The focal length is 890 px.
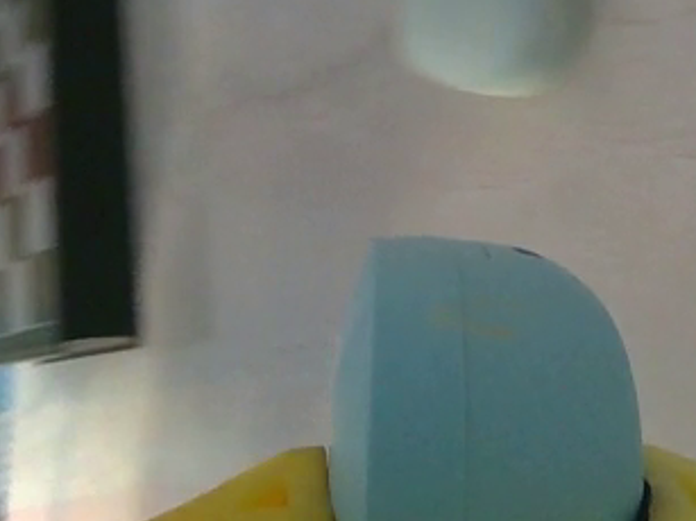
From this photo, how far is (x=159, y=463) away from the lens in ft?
1.601

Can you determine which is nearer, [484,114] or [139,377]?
[484,114]

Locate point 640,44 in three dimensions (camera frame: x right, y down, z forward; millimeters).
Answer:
(77, -57, 224)

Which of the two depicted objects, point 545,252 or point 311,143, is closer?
point 545,252

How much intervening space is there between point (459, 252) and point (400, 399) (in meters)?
0.020

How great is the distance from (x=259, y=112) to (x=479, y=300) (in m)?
0.324

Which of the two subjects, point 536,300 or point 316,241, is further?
point 316,241

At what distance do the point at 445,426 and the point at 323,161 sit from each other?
28.4 centimetres

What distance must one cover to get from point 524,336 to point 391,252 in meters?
0.017

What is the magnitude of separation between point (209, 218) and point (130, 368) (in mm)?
127

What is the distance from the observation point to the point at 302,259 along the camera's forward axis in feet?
1.205

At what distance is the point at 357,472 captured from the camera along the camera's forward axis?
0.244 ft

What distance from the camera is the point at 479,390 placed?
0.246ft

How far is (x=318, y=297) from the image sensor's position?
1.175 ft

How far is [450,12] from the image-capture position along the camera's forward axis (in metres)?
0.249

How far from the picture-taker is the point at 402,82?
309 millimetres

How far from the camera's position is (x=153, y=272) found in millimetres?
495

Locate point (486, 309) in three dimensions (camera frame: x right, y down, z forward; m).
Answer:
(0.013, 0.004, 0.081)

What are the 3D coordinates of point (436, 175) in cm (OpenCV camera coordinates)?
(3.0, -2.8, 29.5)

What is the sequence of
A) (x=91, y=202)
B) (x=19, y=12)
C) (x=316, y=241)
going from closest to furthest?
(x=316, y=241) < (x=91, y=202) < (x=19, y=12)

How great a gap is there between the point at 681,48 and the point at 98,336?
1.200 feet

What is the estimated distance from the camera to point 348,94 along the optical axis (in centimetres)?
33.8

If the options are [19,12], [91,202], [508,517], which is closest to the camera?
[508,517]
